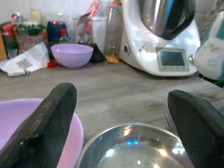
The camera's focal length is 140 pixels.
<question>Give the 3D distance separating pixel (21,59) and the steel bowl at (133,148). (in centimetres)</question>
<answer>43.5cm.</answer>
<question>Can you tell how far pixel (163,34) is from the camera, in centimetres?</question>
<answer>50.1cm.</answer>
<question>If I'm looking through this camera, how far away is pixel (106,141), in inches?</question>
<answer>7.6in.</answer>
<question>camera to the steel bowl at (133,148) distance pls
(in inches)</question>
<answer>7.9in.</answer>
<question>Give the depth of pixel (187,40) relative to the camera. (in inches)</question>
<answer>21.0in.</answer>
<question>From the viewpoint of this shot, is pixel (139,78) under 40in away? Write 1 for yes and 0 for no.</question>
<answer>1</answer>
